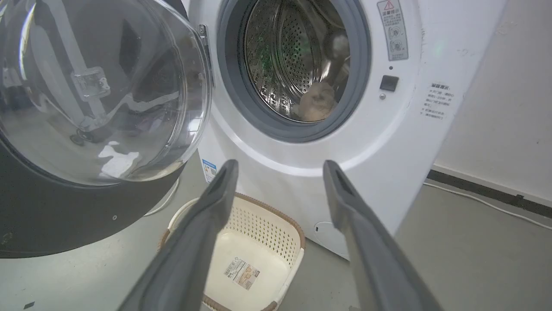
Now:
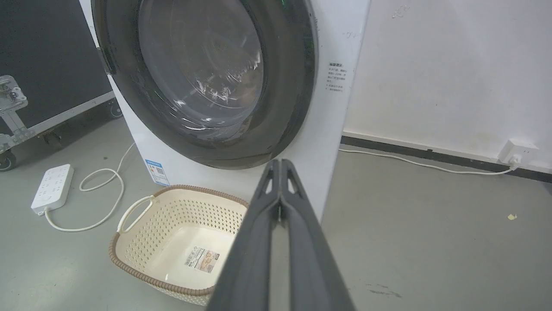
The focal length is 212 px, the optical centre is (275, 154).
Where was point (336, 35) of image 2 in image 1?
[447, 51]
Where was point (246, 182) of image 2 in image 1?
[299, 200]
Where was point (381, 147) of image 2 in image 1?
[456, 183]
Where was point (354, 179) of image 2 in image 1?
[419, 216]
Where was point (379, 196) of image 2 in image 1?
[450, 243]
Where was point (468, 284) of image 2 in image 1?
out of view
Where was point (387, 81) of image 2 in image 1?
[475, 107]
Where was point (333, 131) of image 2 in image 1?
[421, 163]
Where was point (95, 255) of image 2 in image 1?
[144, 244]
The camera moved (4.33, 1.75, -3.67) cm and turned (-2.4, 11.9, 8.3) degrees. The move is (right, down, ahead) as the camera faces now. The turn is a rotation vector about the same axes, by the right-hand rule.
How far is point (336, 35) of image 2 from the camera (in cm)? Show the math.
Same point in image 1: (447, 51)
Lens distortion: too large to triangulate
Depth ≈ 32.1 cm
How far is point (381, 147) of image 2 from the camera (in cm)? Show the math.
Same point in image 1: (456, 183)
Lens distortion: too large to triangulate
Depth ≈ 97.4 cm
